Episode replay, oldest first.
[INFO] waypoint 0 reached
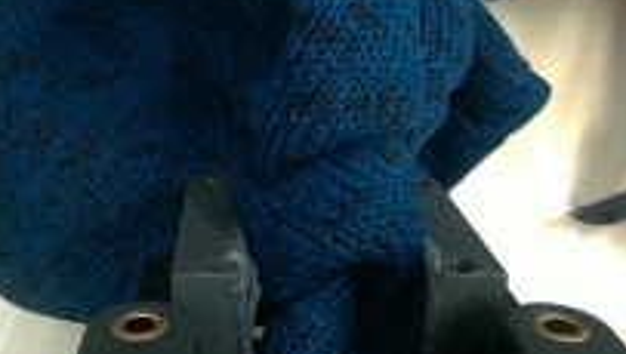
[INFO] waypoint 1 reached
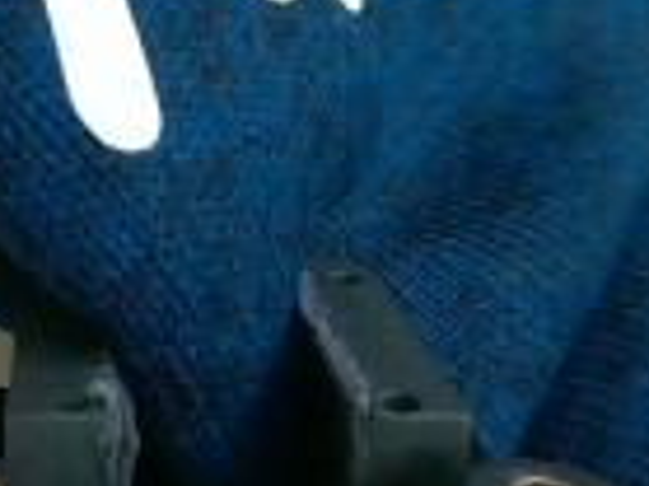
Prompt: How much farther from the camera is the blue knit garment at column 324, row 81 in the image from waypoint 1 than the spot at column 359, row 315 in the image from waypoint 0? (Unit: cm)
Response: 4 centimeters

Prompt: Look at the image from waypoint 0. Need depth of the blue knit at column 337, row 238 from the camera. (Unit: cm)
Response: 8 centimeters

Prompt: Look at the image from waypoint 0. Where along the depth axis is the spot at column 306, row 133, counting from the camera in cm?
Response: 8 centimeters

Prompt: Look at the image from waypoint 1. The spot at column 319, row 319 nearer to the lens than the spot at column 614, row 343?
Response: yep

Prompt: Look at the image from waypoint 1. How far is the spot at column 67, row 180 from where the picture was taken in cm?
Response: 8 centimeters

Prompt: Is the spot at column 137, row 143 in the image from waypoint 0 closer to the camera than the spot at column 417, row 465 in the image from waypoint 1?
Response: nope

